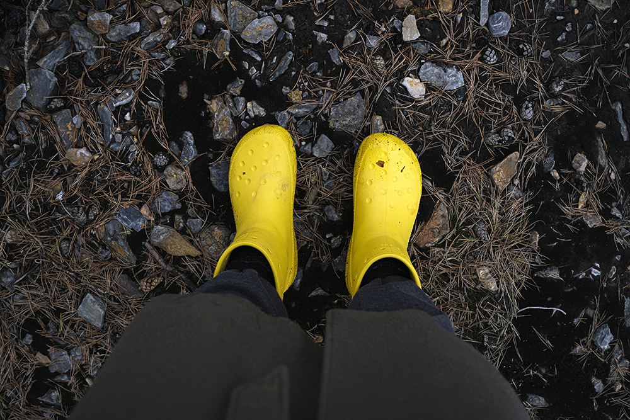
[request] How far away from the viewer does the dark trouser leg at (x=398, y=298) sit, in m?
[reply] About 0.545 m.
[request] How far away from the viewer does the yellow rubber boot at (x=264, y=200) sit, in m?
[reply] About 0.680 m.
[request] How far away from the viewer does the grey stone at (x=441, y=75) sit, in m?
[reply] About 0.675 m.
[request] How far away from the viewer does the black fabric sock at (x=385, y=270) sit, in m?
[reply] About 0.643 m.
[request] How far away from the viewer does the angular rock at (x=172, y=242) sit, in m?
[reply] About 0.691 m.
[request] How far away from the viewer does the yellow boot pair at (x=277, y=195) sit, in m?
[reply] About 0.682 m.
